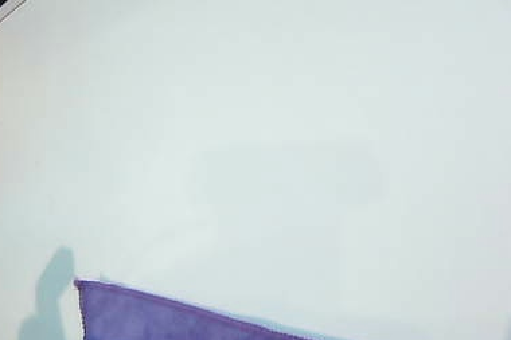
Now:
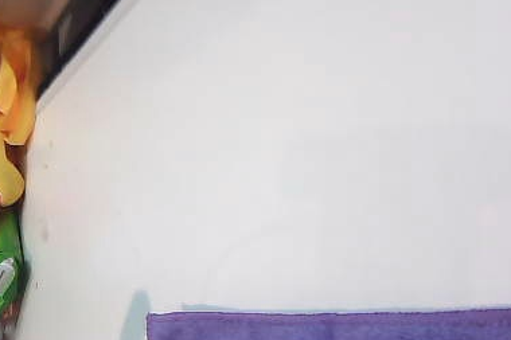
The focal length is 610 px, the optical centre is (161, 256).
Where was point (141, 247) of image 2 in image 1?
[57, 199]
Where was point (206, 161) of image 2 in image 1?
[129, 122]
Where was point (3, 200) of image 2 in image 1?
out of view
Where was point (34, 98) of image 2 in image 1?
out of view
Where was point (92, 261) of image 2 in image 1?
[2, 210]
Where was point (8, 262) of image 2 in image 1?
out of view
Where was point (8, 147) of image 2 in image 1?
out of view
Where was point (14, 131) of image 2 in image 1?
out of view
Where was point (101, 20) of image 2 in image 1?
out of view
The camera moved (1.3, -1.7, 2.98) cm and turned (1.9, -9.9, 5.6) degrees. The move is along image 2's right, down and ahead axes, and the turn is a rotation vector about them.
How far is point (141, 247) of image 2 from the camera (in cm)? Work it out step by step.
Match in image 1: (57, 199)
Lens distortion: small
Without the rotation = (57, 199) rotated by (-1.9, 9.9, -5.6) degrees = (159, 225)
Disparity in y = 225 - 247 = -22 px
Pixels from centre = 225 - 256 = -31 px
Depth = (focal length * move down - pixels from centre * move ahead) / disparity = (610 * (-1.7) - (-31) * 2.98) / (-22) = (-1037 - (-92.38)) / (-22) = -944.62 / (-22) = 42.9 cm
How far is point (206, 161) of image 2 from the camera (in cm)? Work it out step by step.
Match in image 1: (129, 122)
Lens distortion: small
Without the rotation = (129, 122) rotated by (-1.9, 9.9, -5.6) degrees = (223, 141)
Disparity in y = 141 - 161 = -20 px
Pixels from centre = 141 - 256 = -115 px
Depth = (focal length * move down - pixels from centre * move ahead) / disparity = (610 * (-1.7) - (-115) * 2.98) / (-20) = (-1037 - (-342.7)) / (-20) = -694.3 / (-20) = 34.7 cm
